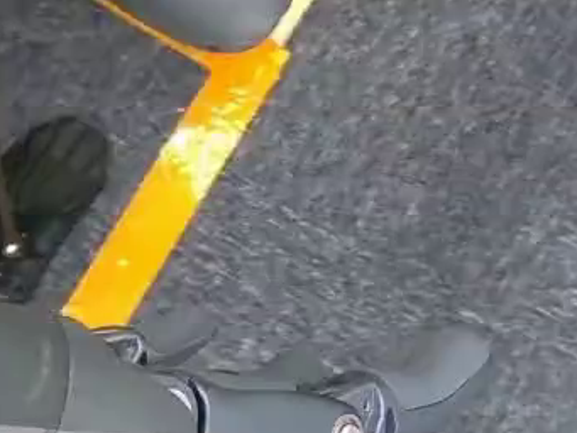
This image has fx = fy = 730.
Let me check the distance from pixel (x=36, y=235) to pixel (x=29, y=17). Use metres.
0.249 m

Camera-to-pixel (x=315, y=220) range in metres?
0.714 m

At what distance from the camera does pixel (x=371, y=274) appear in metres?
0.699 m

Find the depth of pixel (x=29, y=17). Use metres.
0.794 m

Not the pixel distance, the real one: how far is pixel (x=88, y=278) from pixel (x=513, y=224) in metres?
0.414 m

